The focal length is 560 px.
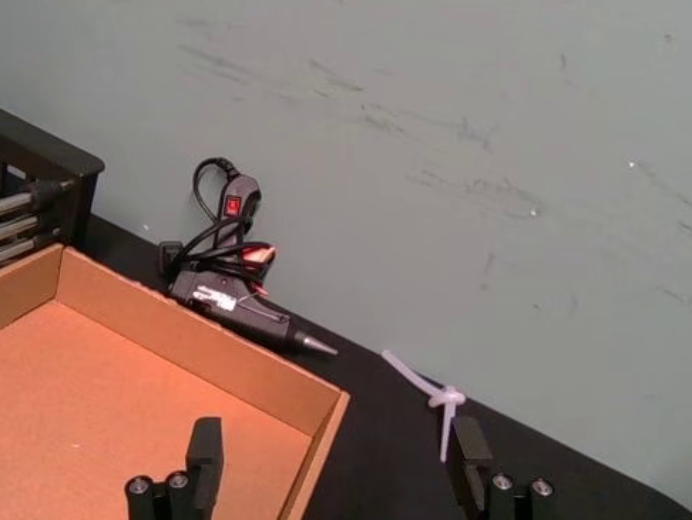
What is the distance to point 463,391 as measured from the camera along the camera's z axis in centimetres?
43.1

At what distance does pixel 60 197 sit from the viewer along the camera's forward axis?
0.319 m

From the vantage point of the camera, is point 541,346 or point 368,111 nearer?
point 368,111

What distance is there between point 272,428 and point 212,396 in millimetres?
40

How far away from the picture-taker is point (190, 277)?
379mm

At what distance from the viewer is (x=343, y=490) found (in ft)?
1.013

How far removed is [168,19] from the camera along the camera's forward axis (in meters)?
0.388

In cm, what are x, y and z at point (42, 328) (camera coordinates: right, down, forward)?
(-18.2, 4.1, 32.4)

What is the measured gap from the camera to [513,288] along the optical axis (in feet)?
1.280

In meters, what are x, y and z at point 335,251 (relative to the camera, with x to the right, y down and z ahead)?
(-0.008, -0.006, 0.415)

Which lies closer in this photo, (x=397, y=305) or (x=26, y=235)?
(x=26, y=235)

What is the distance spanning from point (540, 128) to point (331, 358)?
0.210 metres

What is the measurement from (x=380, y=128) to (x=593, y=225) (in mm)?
149

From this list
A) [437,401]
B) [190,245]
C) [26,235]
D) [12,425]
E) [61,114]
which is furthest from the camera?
[61,114]

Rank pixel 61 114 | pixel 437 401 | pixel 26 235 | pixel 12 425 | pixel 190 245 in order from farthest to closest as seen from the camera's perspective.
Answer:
1. pixel 61 114
2. pixel 437 401
3. pixel 190 245
4. pixel 26 235
5. pixel 12 425

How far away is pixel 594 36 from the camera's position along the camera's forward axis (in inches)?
12.82

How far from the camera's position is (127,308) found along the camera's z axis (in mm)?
337

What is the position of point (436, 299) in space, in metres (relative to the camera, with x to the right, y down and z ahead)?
(0.065, 0.029, 0.408)

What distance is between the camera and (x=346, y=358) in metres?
0.418

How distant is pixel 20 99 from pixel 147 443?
0.325 m

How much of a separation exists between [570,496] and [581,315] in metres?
0.121

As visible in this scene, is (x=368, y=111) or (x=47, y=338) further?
(x=368, y=111)

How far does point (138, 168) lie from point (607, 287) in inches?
13.86
